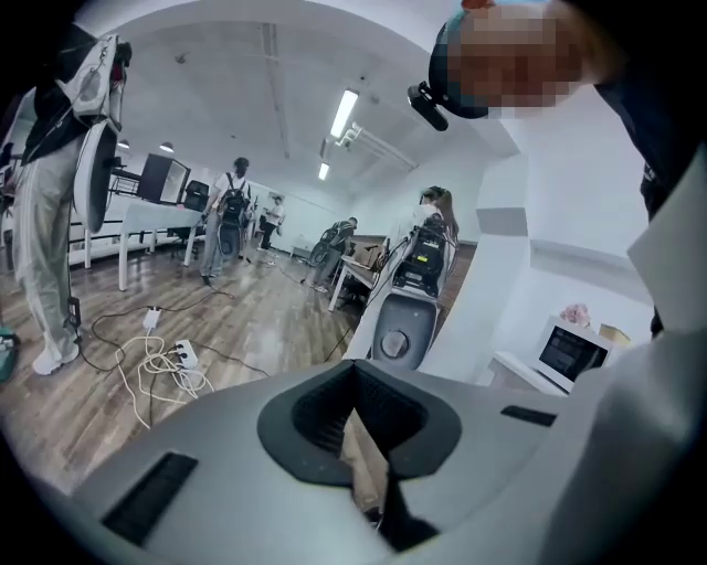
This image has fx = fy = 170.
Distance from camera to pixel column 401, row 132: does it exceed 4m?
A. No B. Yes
A
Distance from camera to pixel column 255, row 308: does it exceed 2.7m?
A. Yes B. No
B
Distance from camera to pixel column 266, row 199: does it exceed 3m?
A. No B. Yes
B
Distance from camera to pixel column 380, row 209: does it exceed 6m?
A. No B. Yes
A
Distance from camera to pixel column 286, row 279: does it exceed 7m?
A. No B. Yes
A
